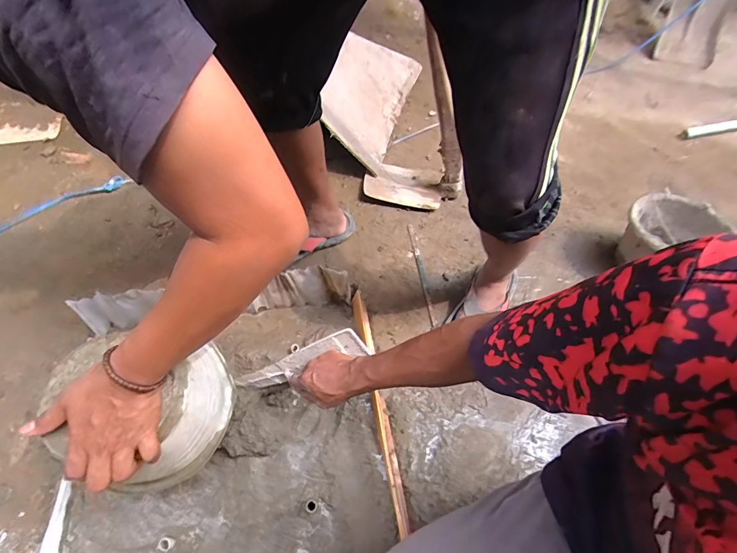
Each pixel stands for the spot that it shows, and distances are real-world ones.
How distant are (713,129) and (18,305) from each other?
2224mm

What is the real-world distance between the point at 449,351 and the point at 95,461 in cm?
41.5

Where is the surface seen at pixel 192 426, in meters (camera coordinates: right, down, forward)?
(-0.246, 0.210, 0.509)

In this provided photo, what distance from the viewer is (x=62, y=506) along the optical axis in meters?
0.61

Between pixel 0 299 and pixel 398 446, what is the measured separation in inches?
36.35

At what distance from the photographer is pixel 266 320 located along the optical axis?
0.85 m

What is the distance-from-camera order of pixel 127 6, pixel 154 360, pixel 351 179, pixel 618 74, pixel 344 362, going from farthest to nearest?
pixel 618 74 > pixel 351 179 > pixel 344 362 > pixel 154 360 > pixel 127 6

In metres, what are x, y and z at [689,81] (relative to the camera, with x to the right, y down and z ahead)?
(1.369, -0.831, 1.547)

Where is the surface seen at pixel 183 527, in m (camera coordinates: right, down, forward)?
(-0.310, 0.420, 0.610)

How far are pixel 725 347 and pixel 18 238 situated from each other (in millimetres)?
1249

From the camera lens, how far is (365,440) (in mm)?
704

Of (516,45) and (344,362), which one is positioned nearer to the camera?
(516,45)

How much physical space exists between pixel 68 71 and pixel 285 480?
657mm

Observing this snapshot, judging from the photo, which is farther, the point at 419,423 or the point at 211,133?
the point at 419,423

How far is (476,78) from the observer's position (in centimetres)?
39.2

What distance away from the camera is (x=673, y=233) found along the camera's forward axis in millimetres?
912

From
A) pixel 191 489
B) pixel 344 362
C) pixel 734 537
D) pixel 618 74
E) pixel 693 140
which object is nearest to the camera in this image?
pixel 734 537

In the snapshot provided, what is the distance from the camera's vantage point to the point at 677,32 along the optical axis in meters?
1.57

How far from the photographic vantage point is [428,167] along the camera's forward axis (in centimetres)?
113.1

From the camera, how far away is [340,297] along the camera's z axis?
87.5 centimetres

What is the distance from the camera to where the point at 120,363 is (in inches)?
15.35

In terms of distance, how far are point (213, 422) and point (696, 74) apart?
2263 millimetres
